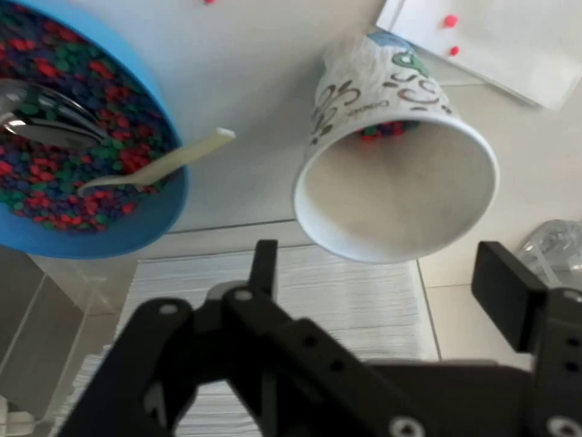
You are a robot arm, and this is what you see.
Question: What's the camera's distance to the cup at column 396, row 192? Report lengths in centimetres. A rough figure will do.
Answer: 25 cm

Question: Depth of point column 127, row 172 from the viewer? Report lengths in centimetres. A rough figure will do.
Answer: 28 cm

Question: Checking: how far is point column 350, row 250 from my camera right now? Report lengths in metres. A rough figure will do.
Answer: 0.22 m

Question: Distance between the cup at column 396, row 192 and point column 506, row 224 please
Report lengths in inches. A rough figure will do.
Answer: 7 in

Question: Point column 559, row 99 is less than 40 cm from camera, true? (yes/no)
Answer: yes

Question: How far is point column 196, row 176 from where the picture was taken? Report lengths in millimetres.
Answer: 334 mm

